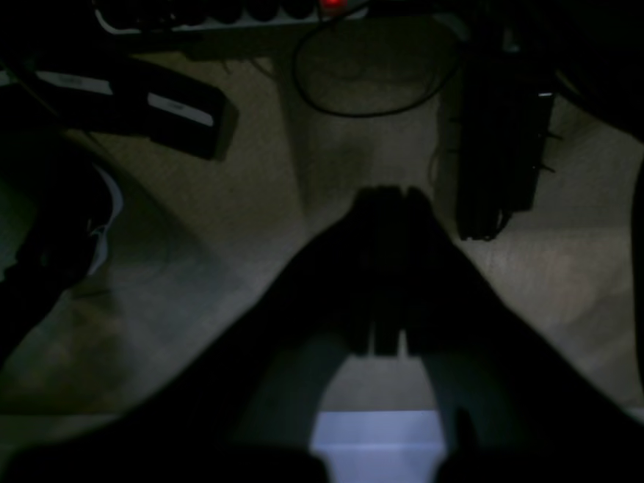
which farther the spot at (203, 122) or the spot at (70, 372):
the spot at (70, 372)
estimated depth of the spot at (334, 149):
64.7 cm
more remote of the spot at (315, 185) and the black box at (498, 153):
the spot at (315, 185)
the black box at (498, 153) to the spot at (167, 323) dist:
79.9 cm
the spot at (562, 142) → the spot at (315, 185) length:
41.3 cm
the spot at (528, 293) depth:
78.6 cm
